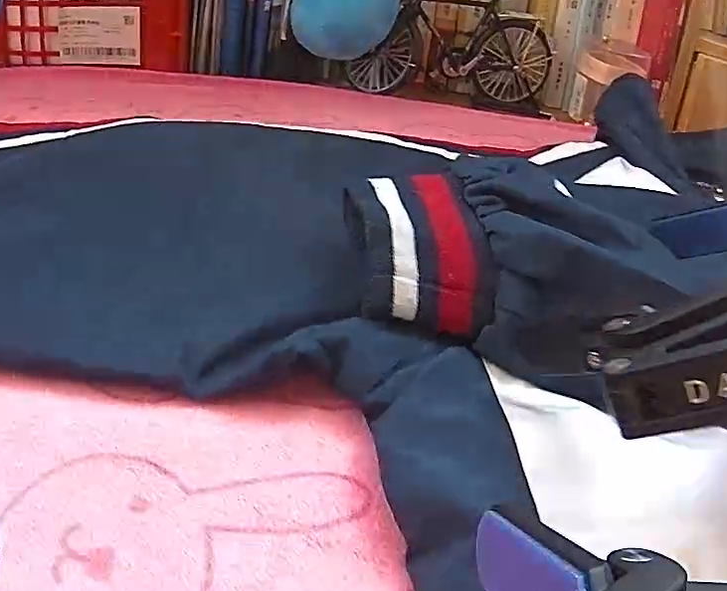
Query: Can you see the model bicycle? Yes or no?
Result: yes
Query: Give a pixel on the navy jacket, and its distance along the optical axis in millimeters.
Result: <7, 246>, 271 millimeters
